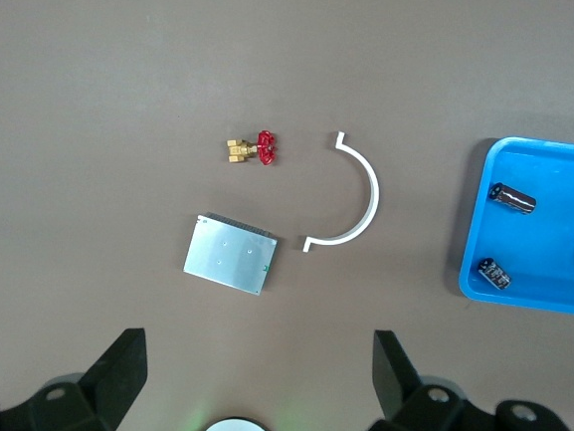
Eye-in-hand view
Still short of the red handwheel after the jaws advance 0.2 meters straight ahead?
yes
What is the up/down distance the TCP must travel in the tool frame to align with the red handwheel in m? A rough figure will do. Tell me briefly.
Roughly 0.11 meters up.
